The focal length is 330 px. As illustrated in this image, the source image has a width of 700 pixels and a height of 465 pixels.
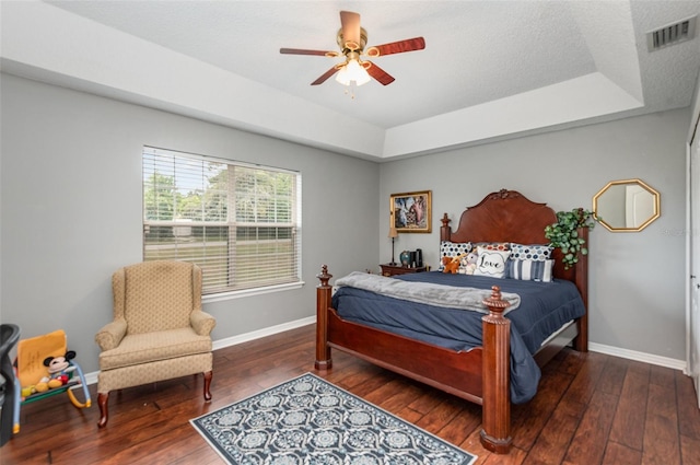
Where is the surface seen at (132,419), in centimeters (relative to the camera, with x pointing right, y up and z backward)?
(-151, -130, -233)

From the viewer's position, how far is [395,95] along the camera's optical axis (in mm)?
3695

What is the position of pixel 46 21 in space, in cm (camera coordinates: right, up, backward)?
(-208, 145, -229)

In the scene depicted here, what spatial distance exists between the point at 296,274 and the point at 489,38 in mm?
3372

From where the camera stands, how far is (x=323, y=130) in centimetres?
425

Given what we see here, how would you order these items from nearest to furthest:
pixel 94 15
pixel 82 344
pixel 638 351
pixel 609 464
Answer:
pixel 609 464 < pixel 94 15 < pixel 82 344 < pixel 638 351

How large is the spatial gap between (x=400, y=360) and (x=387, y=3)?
252 centimetres

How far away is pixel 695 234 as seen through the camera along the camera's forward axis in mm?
2721

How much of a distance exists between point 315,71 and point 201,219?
6.39 feet

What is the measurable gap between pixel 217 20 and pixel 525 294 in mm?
3176

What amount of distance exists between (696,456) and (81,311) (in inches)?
175

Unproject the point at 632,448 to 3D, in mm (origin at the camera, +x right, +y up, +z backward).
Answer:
(1695, -1292, -2006)

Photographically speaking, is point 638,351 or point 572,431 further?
point 638,351

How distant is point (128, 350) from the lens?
7.77 ft

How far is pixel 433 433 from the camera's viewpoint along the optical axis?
215 cm

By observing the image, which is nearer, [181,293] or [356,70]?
[356,70]

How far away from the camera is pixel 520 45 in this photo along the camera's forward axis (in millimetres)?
2668

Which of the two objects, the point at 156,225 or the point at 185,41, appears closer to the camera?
the point at 185,41

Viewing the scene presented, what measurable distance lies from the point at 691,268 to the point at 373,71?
318 cm

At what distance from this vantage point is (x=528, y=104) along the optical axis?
367 centimetres

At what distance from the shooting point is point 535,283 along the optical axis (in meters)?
3.37

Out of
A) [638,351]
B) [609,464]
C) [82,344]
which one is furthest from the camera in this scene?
[638,351]

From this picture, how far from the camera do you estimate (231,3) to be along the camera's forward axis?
2.21m
